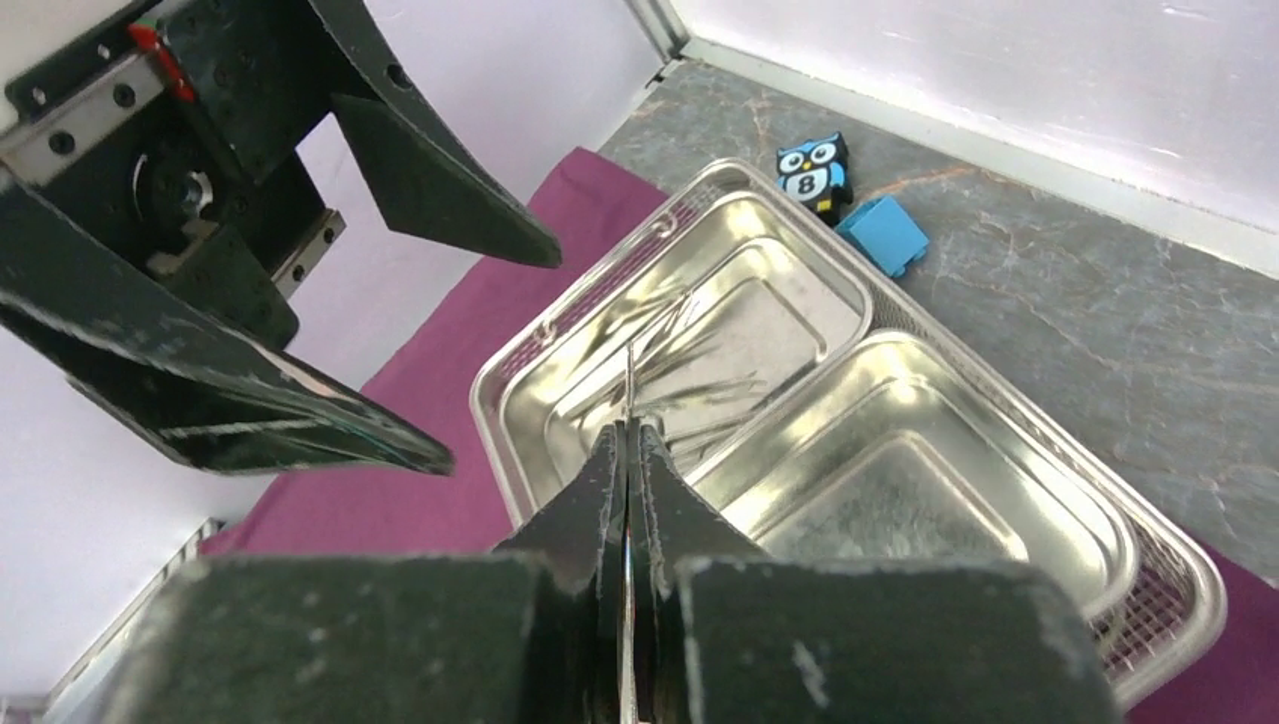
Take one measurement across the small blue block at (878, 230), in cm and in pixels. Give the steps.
True span ≈ 4.5 cm
Opposite edges: (858, 206), (906, 263)
Apparent span = √((906 - 858)² + (263 - 206)²) = 75 px
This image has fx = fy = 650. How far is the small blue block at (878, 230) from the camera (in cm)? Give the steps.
Distance = focal length · true span / apparent span = 650 · 4.5 / 75 = 39.0 cm
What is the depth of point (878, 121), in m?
0.469
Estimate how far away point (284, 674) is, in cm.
3.0
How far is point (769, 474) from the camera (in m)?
0.381
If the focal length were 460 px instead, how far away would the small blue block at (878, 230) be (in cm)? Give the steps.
Distance = focal length · true span / apparent span = 460 · 4.5 / 75 = 27.6 cm
